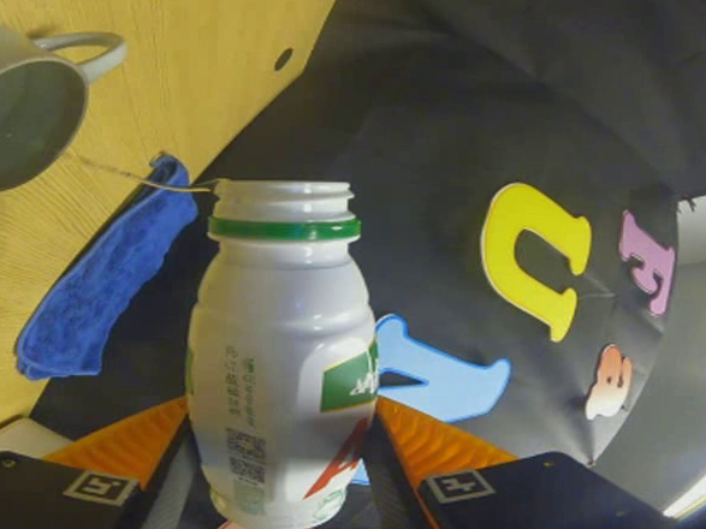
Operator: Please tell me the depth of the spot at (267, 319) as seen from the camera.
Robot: 9.1 centimetres
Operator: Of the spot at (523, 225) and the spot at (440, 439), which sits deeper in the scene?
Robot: the spot at (523, 225)
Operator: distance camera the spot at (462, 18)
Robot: 69.3 centimetres
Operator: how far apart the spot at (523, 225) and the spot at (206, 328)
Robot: 67.9 centimetres
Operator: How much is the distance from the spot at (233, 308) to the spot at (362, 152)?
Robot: 60.2 centimetres
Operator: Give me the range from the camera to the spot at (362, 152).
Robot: 64.7 centimetres
